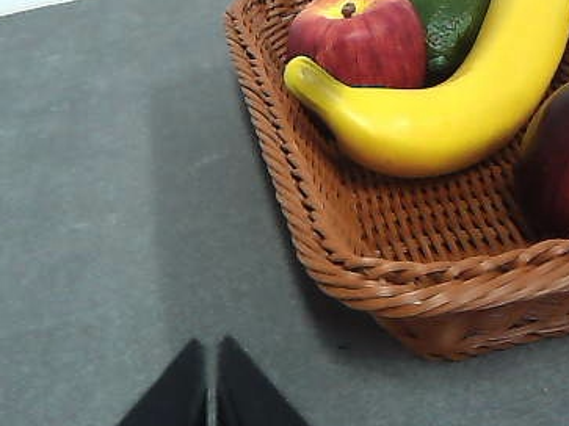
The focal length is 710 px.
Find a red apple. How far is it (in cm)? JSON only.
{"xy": [359, 30], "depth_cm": 33.5}
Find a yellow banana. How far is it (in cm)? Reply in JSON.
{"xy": [439, 129], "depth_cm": 30.6}
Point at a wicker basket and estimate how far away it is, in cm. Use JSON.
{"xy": [536, 290], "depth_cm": 20.4}
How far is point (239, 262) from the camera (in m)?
0.326
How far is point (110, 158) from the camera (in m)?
0.429
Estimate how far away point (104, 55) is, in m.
0.573
